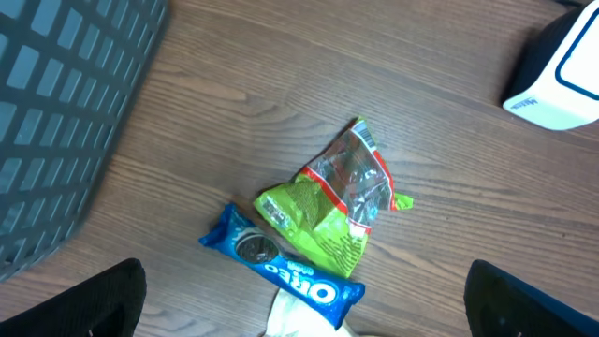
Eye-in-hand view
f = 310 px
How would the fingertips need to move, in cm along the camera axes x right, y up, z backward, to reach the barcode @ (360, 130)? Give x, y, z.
(7.1, 7.9, -26.1)

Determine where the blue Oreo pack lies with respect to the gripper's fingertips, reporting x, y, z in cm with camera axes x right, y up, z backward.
(3.4, -10.6, -24.6)

